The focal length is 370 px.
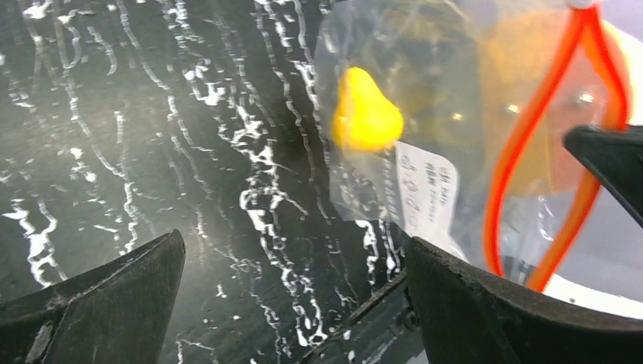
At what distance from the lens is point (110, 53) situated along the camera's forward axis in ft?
1.01

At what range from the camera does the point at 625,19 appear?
581 millimetres

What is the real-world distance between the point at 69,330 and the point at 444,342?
0.10 m

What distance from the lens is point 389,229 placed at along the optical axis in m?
0.55

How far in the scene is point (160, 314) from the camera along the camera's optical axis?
0.12 metres

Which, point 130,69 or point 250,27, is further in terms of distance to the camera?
point 250,27

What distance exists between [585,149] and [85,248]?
0.37 m

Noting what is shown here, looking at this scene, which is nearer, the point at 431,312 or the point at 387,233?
the point at 431,312

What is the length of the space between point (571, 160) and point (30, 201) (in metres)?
0.39

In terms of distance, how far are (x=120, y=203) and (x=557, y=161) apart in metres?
0.34

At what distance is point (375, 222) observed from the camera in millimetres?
525

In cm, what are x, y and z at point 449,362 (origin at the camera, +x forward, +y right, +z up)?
(10.5, 3.6, -5.1)

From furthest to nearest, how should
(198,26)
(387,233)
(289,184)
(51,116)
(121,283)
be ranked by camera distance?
1. (387,233)
2. (289,184)
3. (198,26)
4. (51,116)
5. (121,283)

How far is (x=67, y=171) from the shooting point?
0.930ft

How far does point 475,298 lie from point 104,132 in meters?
0.31

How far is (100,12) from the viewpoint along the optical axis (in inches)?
11.93

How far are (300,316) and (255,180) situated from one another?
0.17 metres

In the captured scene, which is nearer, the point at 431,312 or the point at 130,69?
the point at 431,312

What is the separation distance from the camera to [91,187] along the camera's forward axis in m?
0.29

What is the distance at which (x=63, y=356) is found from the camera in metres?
0.07

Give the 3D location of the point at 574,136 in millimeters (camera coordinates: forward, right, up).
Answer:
(243, 158, 28)

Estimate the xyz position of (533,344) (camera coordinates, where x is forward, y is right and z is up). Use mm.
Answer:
(67, 38, -29)

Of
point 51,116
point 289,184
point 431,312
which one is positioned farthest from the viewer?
point 289,184
